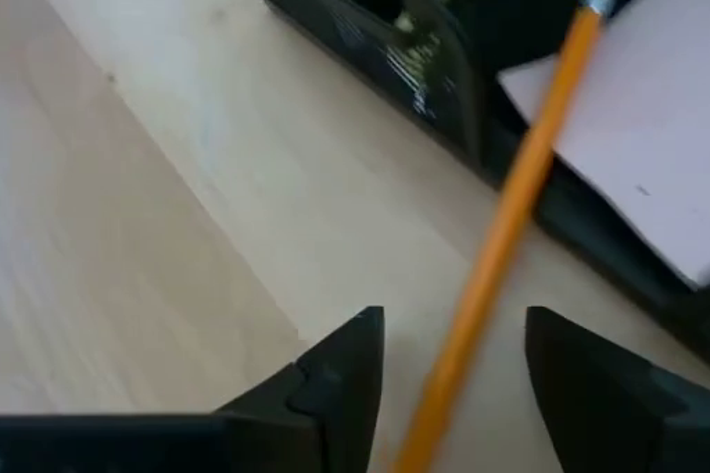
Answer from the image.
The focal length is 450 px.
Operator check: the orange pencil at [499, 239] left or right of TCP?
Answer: right
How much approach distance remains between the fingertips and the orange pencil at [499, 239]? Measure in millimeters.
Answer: 8 mm
